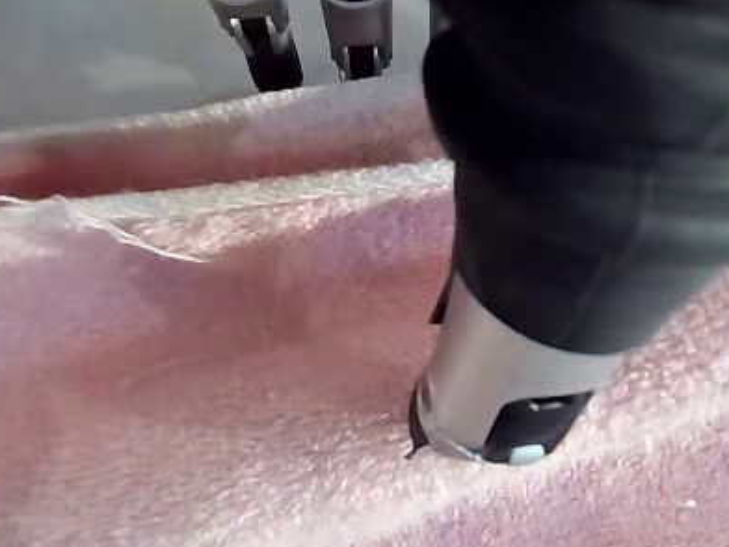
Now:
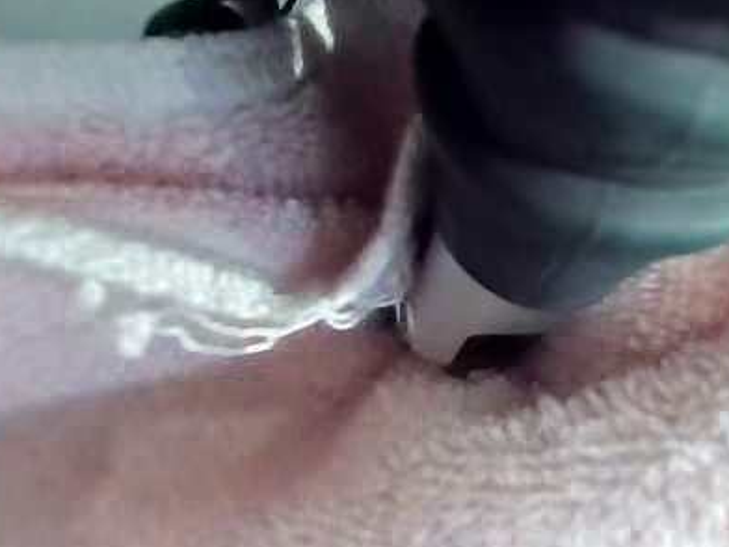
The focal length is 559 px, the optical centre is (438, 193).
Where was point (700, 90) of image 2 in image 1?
moved
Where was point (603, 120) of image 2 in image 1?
on the gripper
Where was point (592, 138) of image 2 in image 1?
on the gripper
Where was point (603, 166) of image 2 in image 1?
on the gripper
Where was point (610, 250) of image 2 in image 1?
on the gripper
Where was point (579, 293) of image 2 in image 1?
on the gripper
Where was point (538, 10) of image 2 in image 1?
on the gripper
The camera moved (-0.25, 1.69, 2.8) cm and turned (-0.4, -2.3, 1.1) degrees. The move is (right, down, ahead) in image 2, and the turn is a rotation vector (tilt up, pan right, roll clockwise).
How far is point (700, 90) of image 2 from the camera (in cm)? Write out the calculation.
Match in image 1: it moved, so can't triangulate
Depth: about 5.2 cm
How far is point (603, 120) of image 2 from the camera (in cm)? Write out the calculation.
Match in image 1: it moves with the camera, so can't triangulate
Depth: about 5.4 cm
